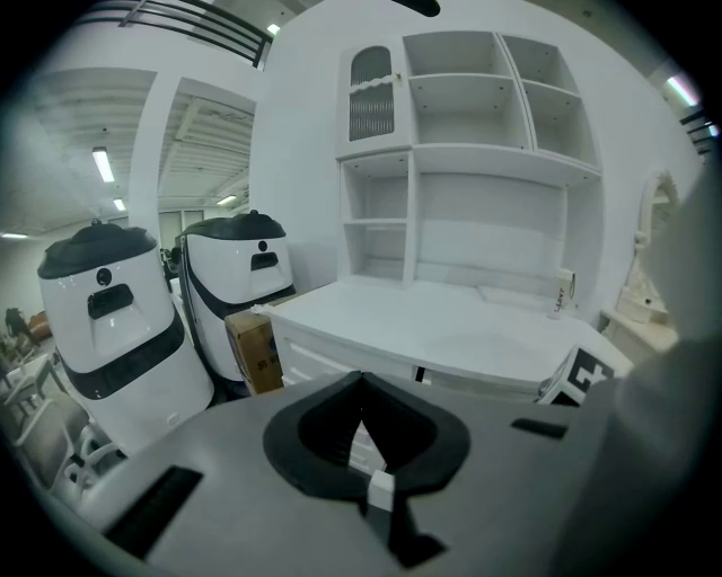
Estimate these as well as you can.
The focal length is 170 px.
the surface at (384, 171) observed depth (cm) ... 67.8
how much farther the surface at (441, 158) is than the surface at (410, 371) (cm) ... 22.4
distance camera to the surface at (489, 285) (cm) ... 67.5
measured distance the surface at (398, 362) to the surface at (489, 285) (cm) ... 66.3
